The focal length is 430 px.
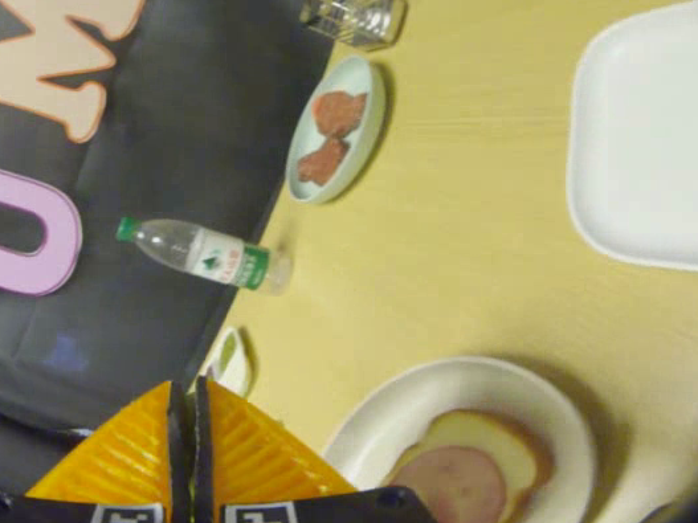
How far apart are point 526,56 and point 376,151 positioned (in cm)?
23.0

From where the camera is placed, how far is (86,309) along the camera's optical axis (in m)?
0.740

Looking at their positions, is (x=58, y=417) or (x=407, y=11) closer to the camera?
(x=407, y=11)

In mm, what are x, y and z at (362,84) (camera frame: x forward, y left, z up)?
(504, -30, 248)

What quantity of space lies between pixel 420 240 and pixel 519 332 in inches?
5.65

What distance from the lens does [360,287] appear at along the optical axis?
16.57 inches

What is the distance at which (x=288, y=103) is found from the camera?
2.466 ft

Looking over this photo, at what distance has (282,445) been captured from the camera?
10.1cm

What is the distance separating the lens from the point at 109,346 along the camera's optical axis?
78.2cm

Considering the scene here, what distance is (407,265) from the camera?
36.7cm

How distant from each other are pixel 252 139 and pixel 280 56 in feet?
0.626

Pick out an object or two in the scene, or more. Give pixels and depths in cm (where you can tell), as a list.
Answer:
- pale green dish (338, 130): 52.7 cm
- empty white tray (676, 135)
- round white plate (562, 427)
- clear plastic water bottle (204, 252)
- wooden table (474, 254): 29.8 cm
- black cloth wall (209, 84): 68.6 cm

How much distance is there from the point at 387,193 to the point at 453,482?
12.59 inches

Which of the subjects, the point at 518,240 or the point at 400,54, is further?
the point at 400,54

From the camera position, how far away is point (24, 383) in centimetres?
71.4

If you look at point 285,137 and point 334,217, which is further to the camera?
point 285,137

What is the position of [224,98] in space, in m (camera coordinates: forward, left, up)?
(0.706, 0.210, 0.337)

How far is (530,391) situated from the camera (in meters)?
0.189
